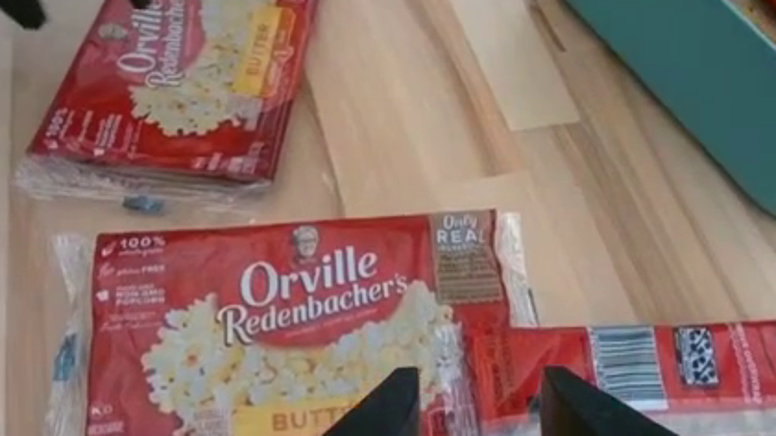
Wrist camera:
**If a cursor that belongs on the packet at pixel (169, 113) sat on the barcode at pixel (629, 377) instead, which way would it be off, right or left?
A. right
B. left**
A. right

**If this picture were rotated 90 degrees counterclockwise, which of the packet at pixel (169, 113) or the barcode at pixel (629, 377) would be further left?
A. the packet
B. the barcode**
A. the packet

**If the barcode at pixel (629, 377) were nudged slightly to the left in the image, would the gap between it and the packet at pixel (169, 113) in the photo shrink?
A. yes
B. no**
A. yes

